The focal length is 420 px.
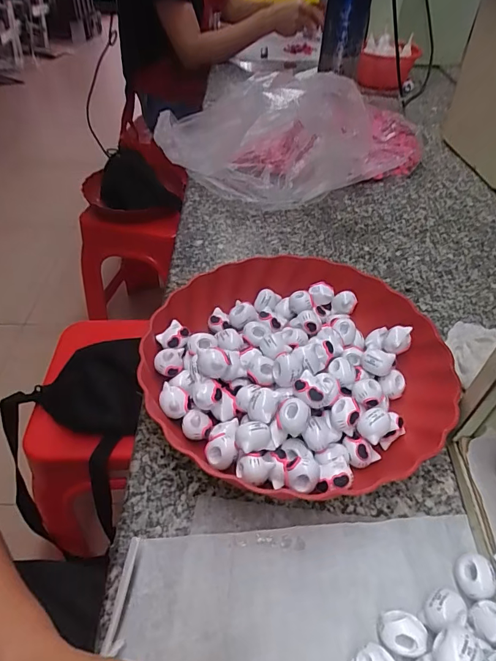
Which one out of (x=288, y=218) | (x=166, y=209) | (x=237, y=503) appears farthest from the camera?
(x=166, y=209)

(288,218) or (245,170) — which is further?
(245,170)

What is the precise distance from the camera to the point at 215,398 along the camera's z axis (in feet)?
1.042

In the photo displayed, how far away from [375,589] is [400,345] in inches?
7.56

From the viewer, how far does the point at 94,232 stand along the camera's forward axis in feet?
3.612

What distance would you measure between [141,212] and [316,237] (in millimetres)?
613

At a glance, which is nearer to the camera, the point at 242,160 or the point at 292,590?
the point at 292,590

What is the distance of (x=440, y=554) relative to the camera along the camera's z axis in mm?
281

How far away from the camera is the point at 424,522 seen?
0.958 feet

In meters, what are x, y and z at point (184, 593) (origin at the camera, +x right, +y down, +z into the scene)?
(-0.039, 0.161, 0.259)

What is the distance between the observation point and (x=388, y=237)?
582 millimetres

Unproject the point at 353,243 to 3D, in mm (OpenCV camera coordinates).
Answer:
(140, -116, 565)

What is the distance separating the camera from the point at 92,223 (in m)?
1.092

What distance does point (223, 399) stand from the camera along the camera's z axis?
327 mm

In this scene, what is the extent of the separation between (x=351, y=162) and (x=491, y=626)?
58.7cm

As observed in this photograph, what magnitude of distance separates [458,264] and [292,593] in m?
0.447

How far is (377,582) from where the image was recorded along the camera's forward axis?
0.873ft

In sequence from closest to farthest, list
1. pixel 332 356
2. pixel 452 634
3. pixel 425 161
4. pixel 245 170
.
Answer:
pixel 452 634, pixel 332 356, pixel 245 170, pixel 425 161

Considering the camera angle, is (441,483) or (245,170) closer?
(441,483)

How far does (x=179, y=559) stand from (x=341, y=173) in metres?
0.566

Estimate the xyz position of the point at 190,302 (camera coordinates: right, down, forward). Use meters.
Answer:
(-0.055, -0.027, 0.405)

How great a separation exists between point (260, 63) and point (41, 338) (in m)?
1.406

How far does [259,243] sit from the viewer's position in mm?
554
